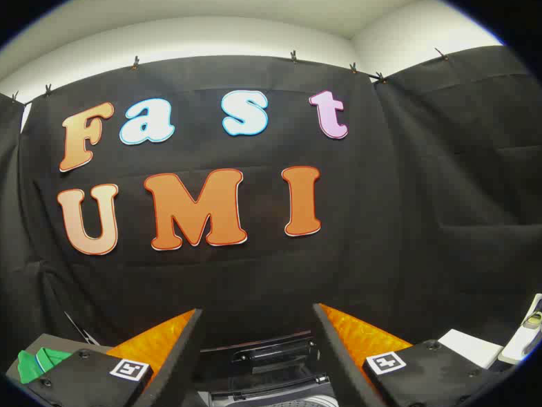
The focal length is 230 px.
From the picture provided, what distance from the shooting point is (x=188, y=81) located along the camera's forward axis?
34.45 inches

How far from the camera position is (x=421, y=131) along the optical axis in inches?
39.21

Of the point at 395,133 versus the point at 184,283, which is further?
the point at 395,133

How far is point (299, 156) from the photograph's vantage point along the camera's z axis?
0.962 metres

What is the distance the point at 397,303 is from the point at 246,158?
1151 mm

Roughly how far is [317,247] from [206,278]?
493 mm

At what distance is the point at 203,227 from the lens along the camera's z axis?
843 mm

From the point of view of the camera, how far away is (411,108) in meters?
1.023

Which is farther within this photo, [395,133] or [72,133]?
[395,133]

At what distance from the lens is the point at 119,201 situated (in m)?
0.768

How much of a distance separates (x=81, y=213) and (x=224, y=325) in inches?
33.54

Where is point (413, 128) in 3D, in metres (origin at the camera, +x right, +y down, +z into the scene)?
(0.806, -0.496, 1.024)

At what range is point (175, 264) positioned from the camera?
0.815m

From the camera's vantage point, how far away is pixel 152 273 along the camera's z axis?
0.794 metres

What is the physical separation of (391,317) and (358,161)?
3.272 feet

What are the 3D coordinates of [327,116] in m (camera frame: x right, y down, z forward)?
(0.283, -0.494, 1.019)
